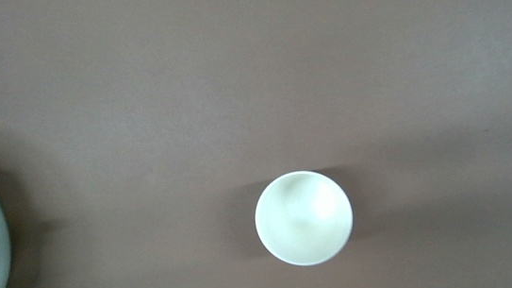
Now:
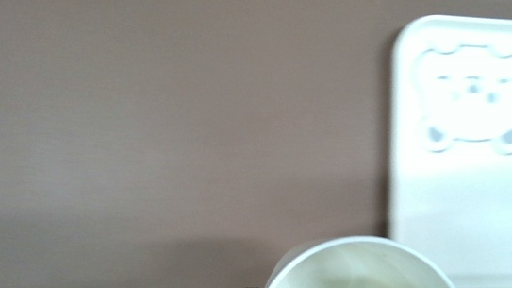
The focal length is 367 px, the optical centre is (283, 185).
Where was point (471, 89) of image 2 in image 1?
out of view
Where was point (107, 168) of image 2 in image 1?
[335, 18]
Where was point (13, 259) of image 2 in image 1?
[274, 95]
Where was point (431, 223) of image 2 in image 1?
out of view
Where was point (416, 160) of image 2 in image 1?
out of view
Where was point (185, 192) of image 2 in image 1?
[395, 29]
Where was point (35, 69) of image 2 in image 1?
out of view
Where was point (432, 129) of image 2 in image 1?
out of view
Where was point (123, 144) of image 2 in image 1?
out of view
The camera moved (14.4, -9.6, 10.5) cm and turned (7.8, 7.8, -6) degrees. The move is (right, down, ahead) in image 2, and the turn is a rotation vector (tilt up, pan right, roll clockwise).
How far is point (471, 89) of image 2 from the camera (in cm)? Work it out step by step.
In image 1: out of view, so can't triangulate
Depth by eye: about 29.1 cm
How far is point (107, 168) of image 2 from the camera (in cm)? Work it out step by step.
In image 1: (335, 18)
Lens distortion: small
Corrected for the turn = (335, 18) rotated by (-7.8, -7.8, 6) degrees = (297, 80)
Disparity in x = 297 - 107 = 190 px
Pixels from centre = 297 - 283 = 14 px
Depth = (focal length * move right - pixels from centre * move ahead) / disparity = (367 * 14.4 - 14 * 10.5) / 190 = (5284.8 - 147) / 190 = 5137.8 / 190 = 27.0 cm
